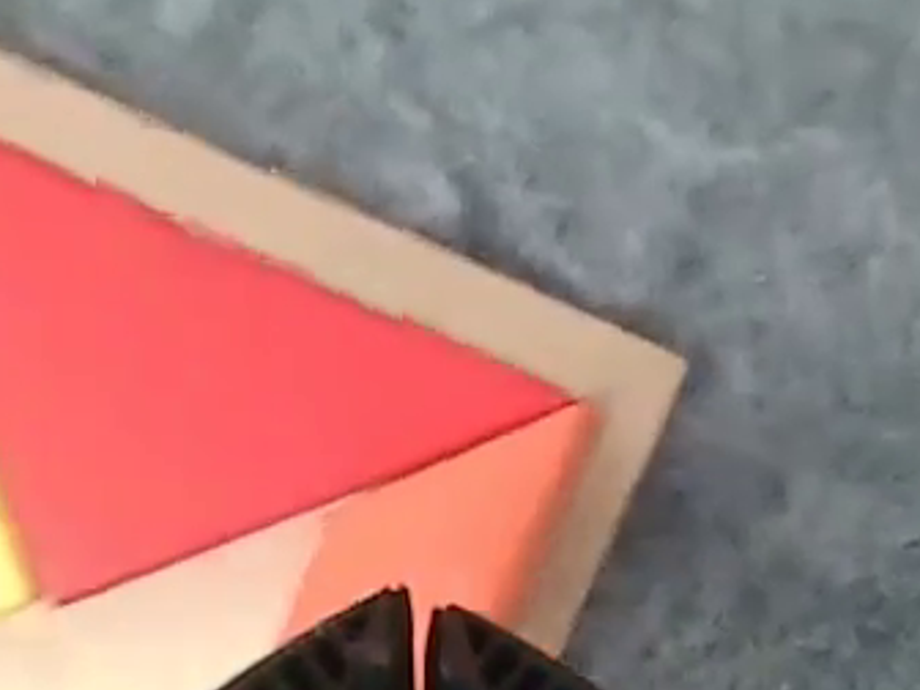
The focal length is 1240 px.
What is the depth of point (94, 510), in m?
0.155
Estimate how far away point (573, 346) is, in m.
0.158
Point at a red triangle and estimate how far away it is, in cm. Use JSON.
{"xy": [176, 395], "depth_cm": 15.5}
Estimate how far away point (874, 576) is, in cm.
16.7
